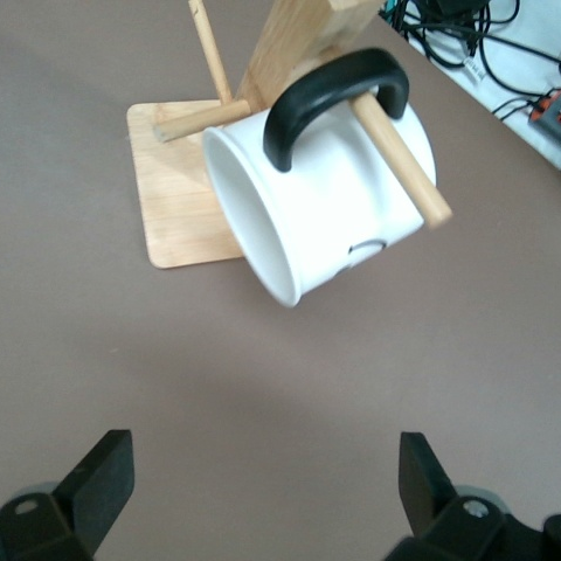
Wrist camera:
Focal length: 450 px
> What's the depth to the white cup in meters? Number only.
0.189
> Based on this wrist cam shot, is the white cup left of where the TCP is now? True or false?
false
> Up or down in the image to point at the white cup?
up
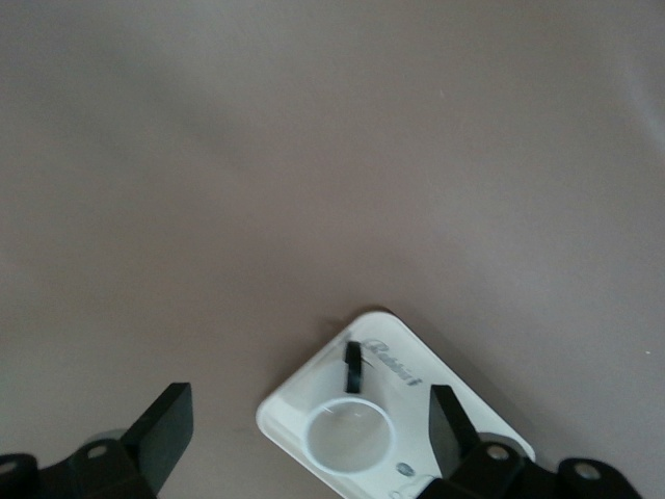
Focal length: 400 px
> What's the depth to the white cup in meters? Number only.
0.444
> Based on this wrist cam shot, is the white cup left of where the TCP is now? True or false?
false
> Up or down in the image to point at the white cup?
down
